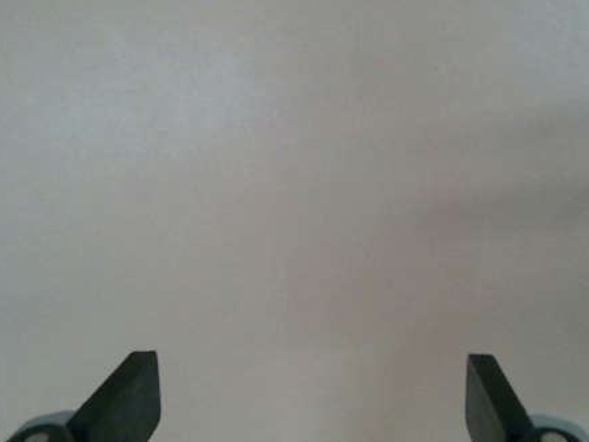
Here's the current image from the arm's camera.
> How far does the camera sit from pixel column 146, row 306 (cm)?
66.4 centimeters
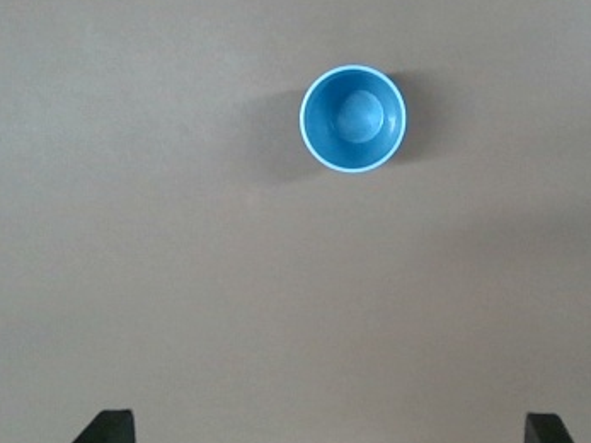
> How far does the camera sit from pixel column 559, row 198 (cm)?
57.6 centimeters
